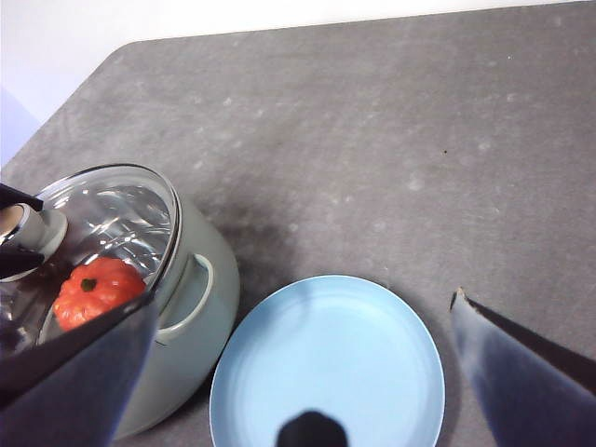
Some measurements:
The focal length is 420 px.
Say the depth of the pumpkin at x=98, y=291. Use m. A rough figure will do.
0.38 m.

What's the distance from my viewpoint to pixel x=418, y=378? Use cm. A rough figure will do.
35 cm.

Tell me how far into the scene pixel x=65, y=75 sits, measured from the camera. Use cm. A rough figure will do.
117 cm.

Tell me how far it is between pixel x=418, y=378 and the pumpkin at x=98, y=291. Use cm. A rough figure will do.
29 cm.

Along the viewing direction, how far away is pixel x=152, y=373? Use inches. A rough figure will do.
13 in.

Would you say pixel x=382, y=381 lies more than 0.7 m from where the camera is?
No.

